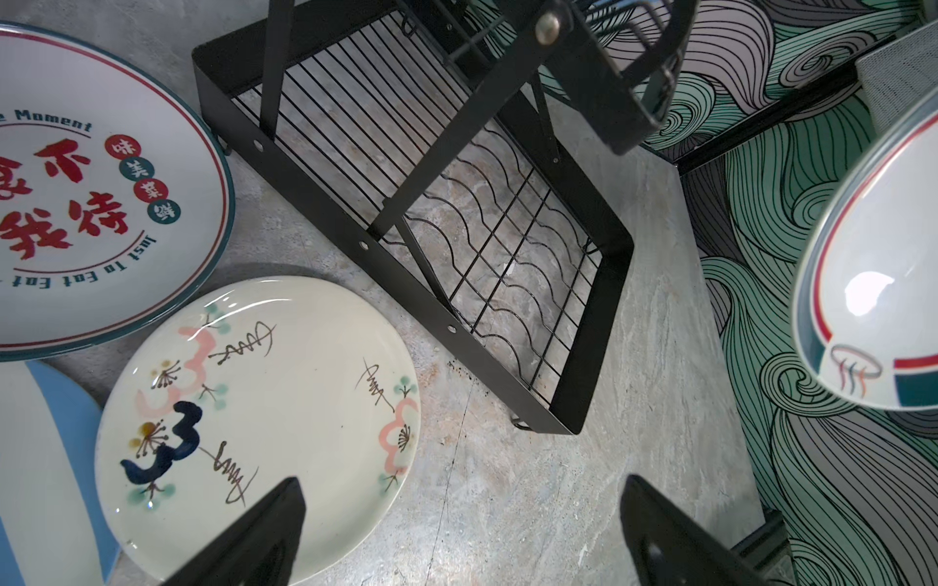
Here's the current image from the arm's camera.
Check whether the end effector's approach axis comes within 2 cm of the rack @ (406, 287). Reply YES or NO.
NO

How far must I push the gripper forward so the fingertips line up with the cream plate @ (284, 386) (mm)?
139 mm in the pointing direction.

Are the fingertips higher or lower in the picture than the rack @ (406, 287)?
The fingertips are lower in the picture.

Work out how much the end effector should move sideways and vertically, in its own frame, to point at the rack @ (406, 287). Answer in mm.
The in-plane displacement from the gripper axis to the rack @ (406, 287) amounts to 44 mm to the left and 24 mm down.

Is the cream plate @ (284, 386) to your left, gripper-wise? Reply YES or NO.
YES

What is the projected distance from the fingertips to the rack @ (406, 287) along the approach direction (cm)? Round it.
About 19 cm, forward only.

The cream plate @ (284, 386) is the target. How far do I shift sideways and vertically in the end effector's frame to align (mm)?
Move the gripper 135 mm to the left and 81 mm down.

